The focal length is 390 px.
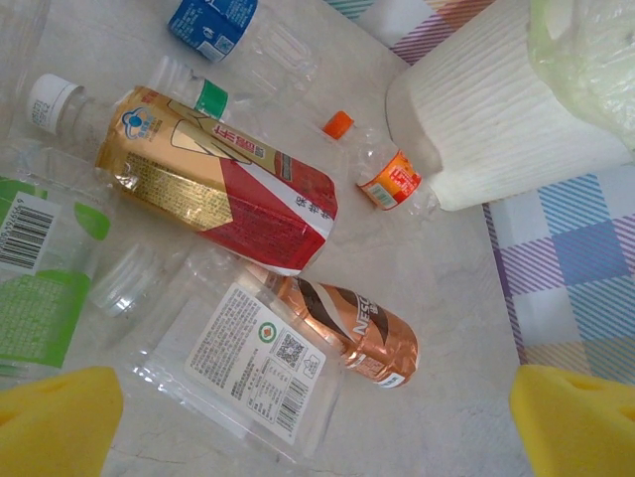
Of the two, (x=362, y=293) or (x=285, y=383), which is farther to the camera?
(x=362, y=293)

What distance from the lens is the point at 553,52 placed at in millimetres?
354

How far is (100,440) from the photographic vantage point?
0.085m

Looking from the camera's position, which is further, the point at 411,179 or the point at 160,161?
the point at 411,179

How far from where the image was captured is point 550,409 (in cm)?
8.0

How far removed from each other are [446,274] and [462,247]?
0.078 m

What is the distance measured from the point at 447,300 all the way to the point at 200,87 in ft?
1.286

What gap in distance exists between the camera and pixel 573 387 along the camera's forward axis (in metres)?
0.077

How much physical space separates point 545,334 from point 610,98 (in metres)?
0.426

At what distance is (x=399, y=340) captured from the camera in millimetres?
306

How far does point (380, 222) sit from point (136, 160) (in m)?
0.297

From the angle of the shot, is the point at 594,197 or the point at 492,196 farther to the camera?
the point at 594,197

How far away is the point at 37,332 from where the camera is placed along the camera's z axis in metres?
0.156

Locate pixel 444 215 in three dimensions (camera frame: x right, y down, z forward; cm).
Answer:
(19.5, -3.6, 56.9)

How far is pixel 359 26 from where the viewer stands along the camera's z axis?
0.562 meters

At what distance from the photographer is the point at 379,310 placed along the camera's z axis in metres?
0.309

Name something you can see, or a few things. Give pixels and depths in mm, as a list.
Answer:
- green-labelled bottle (40, 288): 160 mm
- loose orange cap (338, 123): 398 mm
- red-and-gold bottle (228, 179): 219 mm
- white label (253, 363): 227 mm
- copper-coloured bottle (352, 328): 286 mm

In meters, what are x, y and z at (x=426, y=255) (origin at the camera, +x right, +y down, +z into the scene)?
(0.146, 0.021, 0.499)
